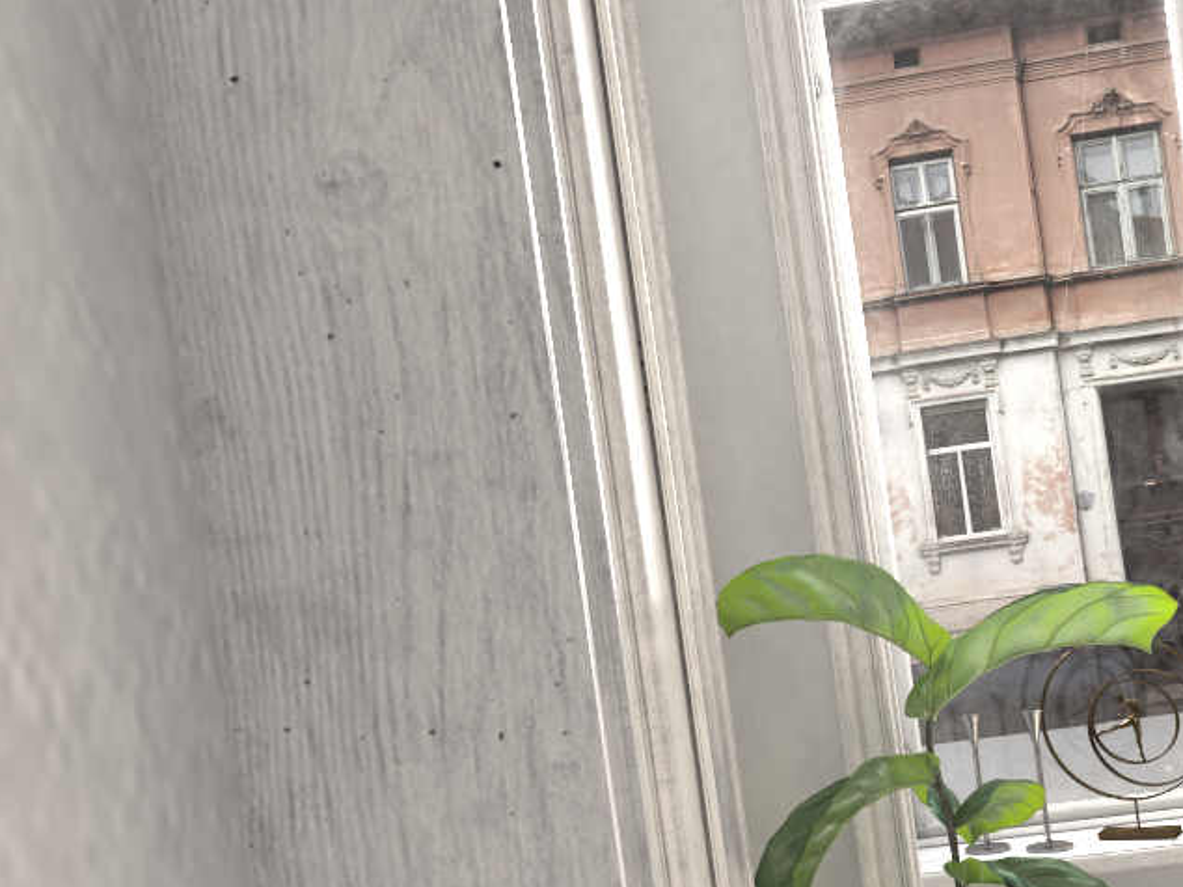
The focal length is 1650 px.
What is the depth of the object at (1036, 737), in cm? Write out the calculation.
Edge pixels: (1040, 708), (1044, 854)
Real size ≈ 30.3 cm
Size in the image = sqrt((1044 - 1040)^2 + (854 - 708)^2) = 146 px
Distance from the camera = focal length * real size / size in the image = 1650 * 30.3 / 146 = 342.4 cm
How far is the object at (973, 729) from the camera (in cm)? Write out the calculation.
Edge pixels: (963, 716), (996, 852)
Real size ≈ 29.8 cm
Size in the image = sqrt((996 - 963)^2 + (852 - 716)^2) = 140 px
Distance from the camera = focal length * real size / size in the image = 1650 * 29.8 / 140 = 351.2 cm
